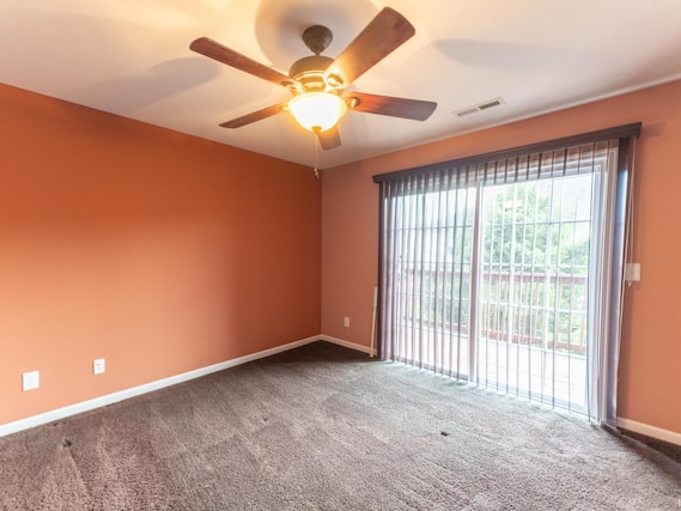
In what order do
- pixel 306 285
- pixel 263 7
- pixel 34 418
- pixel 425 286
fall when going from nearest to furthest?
pixel 263 7 → pixel 34 418 → pixel 425 286 → pixel 306 285

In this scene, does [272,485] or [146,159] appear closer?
[272,485]

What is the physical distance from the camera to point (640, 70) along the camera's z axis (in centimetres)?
213

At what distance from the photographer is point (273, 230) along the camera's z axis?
3.86 m

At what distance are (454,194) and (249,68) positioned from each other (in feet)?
7.66

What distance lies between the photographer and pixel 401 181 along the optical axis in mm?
3599

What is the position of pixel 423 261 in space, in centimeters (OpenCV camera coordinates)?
(86, 6, 343)

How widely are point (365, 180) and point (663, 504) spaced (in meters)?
3.42

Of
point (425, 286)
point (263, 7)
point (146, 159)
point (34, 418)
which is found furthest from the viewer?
point (425, 286)

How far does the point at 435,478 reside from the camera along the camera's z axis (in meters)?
1.90

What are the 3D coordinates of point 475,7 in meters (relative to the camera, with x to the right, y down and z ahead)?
(0.64, -1.18, 1.57)

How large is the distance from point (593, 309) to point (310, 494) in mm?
2374

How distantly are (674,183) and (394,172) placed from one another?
2.16 metres

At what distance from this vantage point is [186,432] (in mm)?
2239

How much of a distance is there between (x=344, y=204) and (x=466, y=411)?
2657 millimetres

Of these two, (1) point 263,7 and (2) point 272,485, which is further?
(2) point 272,485

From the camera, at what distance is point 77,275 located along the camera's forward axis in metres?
2.44

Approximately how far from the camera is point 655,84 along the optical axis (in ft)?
7.52

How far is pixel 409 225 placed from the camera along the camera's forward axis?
11.6 ft

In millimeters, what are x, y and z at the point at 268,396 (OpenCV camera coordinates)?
(-640, 1245, 2804)

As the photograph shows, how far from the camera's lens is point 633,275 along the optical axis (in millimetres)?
2397

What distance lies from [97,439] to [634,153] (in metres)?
4.24

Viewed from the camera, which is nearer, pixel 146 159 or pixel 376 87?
pixel 376 87
